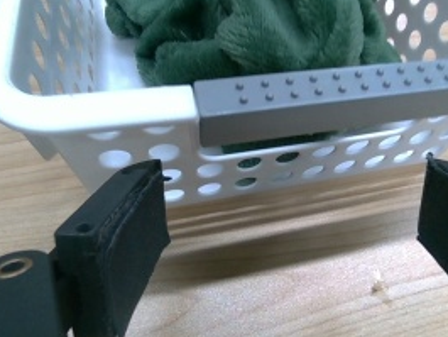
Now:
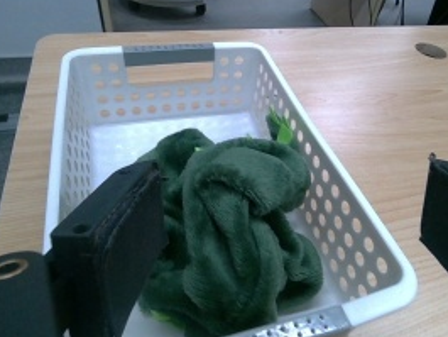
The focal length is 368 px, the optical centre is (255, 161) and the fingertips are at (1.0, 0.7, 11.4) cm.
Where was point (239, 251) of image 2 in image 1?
out of view
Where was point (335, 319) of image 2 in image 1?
out of view
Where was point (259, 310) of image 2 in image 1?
[335, 63]
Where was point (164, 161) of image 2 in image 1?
out of view
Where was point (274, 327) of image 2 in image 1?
[366, 70]
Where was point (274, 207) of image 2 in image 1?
out of view
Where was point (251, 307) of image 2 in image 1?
[322, 62]
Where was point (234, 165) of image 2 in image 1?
out of view
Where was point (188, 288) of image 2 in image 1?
[226, 37]
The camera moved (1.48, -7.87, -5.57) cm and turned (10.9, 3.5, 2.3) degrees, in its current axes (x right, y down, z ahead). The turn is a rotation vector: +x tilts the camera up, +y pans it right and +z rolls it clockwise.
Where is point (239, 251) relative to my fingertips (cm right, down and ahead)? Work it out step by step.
Match in image 1: out of view, so can't triangulate
Depth by eye ≈ 18.3 cm
Right of the camera = (x - centre x) * depth / focal length = (239 - 255) * 18.3 / 368 = -0.8 cm
Down from the camera = (y - centre y) * depth / focal length = (251 - 161) * 18.3 / 368 = 4.5 cm
From the fingertips = (right, down, depth) - fingertips = (-0.8, 4.5, 18.3) - (1.0, 0.7, 11.4) = (-1.8, 3.8, 6.9) cm
Between the fingers? no
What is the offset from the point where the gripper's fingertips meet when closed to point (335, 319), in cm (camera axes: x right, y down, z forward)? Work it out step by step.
Match in image 1: out of view, so can't triangulate
Depth by eye ≈ 16.6 cm
Right of the camera = (x - centre x) * depth / focal length = (335 - 255) * 16.6 / 368 = 3.6 cm
Down from the camera = (y - centre y) * depth / focal length = (319 - 161) * 16.6 / 368 = 7.1 cm
From the fingertips = (right, down, depth) - fingertips = (3.6, 7.1, 16.6) - (1.0, 0.7, 11.4) = (2.6, 6.4, 5.2) cm
Between the fingers? no
